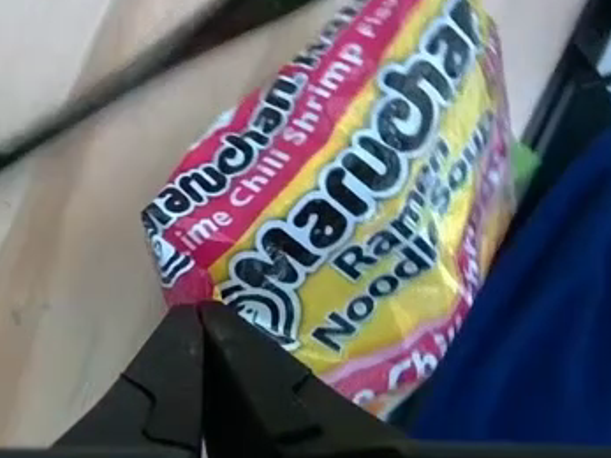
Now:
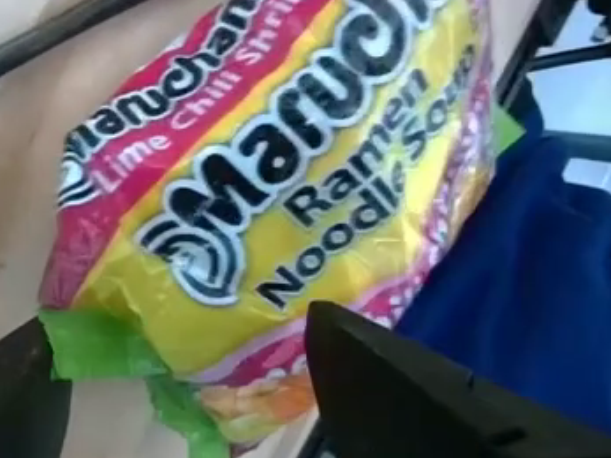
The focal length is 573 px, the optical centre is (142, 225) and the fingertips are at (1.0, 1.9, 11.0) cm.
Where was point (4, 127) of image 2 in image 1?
[44, 190]
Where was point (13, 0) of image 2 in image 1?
[44, 87]
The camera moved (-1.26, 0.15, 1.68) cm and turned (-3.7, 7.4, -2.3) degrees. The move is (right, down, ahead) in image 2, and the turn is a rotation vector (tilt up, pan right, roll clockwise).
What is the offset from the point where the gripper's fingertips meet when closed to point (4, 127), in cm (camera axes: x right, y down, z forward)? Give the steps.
In image 1: (44, 190)
Lens distortion: small
Corrected for the turn = (44, 190) rotated by (3.7, -7.4, 2.3) degrees = (-33, 145)
Disparity in x = -33 - 4 = -37 px
Pixels from centre = -33 - 142 = -175 px
Depth = (focal length * move right - pixels from centre * move ahead) / disparity = (573 * (-1.26) - (-175) * 1.68) / (-37) = (-721.98 - (-294)) / (-37) = -427.98 / (-37) = 11.6 cm
Right of the camera = (x - centre x) * depth / focal length = (4 - 142) * 11.6 / 573 = -2.8 cm
Down from the camera = (y - centre y) * depth / focal length = (127 - 225) * 11.6 / 573 = -2.0 cm
From the fingertips = (right, down, depth) - fingertips = (-2.8, -2.0, 11.6) - (1.0, 1.9, 11.0) = (-3.8, -3.9, 0.6) cm
Is that point where the fingertips would close? no
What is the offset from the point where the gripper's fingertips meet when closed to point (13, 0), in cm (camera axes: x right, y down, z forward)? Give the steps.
In image 1: (44, 87)
Lens distortion: small
Corrected for the turn = (44, 87) rotated by (3.7, -7.4, 2.3) degrees = (-30, 37)
Disparity in x = -30 - 13 = -43 px
Pixels from centre = -30 - 142 = -172 px
Depth = (focal length * move right - pixels from centre * move ahead) / disparity = (573 * (-1.26) - (-172) * 1.68) / (-43) = (-721.98 - (-288.96)) / (-43) = -433.02 / (-43) = 10.1 cm
Right of the camera = (x - centre x) * depth / focal length = (13 - 142) * 10.1 / 573 = -2.3 cm
Down from the camera = (y - centre y) * depth / focal length = (0 - 225) * 10.1 / 573 = -4.0 cm
From the fingertips = (right, down, depth) - fingertips = (-2.3, -4.0, 10.1) - (1.0, 1.9, 11.0) = (-3.3, -5.9, -0.9) cm
Is that point where the fingertips would close? no
